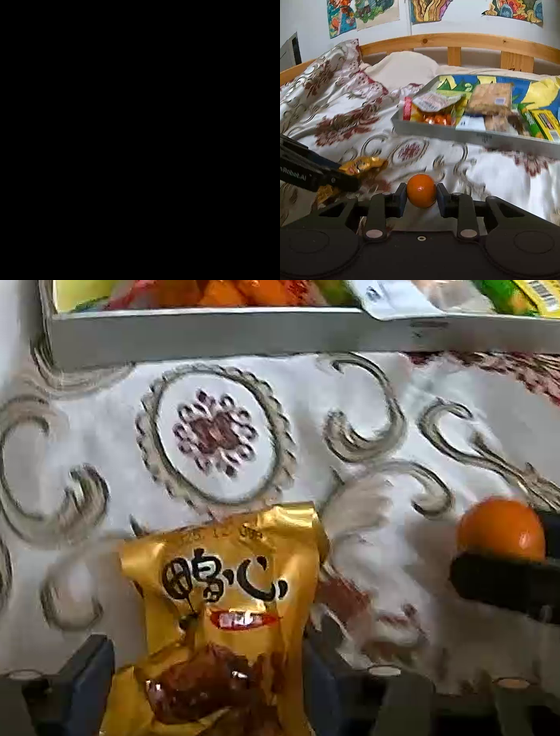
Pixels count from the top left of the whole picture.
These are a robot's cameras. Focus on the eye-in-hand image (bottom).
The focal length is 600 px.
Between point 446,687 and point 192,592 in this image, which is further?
point 446,687

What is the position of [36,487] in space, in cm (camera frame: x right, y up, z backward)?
(-9.0, 0.8, -20.6)

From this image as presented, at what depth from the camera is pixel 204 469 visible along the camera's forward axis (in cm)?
23.4

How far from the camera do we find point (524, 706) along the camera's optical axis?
0.09 m

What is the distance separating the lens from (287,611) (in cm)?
15.7

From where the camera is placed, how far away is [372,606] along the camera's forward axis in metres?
0.20

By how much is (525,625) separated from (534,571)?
0.162 feet

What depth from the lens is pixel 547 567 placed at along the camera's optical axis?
6.76 inches

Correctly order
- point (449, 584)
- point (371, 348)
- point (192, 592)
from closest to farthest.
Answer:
point (192, 592) → point (449, 584) → point (371, 348)

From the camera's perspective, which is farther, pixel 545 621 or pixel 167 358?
pixel 167 358

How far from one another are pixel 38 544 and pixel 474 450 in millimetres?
185

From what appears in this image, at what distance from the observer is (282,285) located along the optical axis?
26.7 centimetres

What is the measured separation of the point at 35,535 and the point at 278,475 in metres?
0.10

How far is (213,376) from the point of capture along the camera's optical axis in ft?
0.87

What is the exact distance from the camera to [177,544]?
0.531ft

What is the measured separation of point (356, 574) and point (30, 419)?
0.465ft

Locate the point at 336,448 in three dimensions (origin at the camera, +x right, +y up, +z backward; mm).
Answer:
(25, 26, -257)
